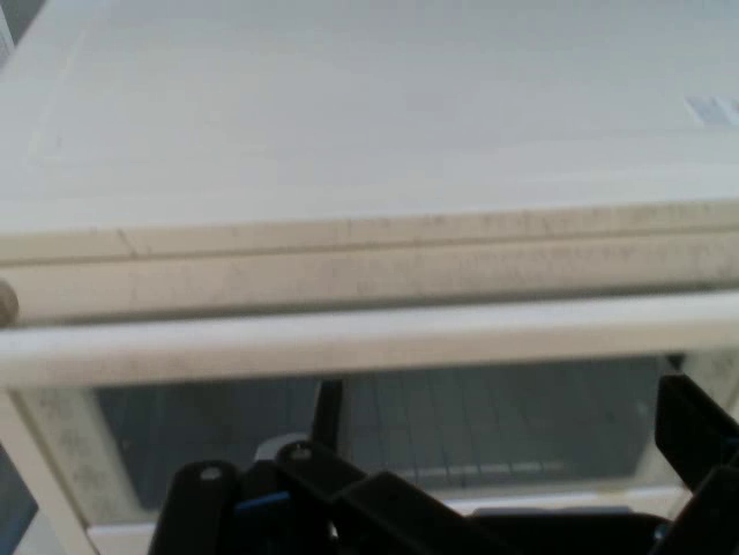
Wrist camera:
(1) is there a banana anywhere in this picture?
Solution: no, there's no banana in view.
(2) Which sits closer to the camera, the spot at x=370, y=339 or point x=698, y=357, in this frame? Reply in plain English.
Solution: the spot at x=370, y=339
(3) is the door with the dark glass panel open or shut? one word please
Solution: shut
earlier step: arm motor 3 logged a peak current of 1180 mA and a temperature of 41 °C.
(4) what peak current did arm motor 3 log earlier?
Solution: arm motor 3 logged a peak current of 1180 mA.
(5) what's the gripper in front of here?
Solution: it's in front of a white appliance that looks like an oven, with a dark glass window.
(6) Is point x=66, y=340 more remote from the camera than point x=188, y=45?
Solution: No
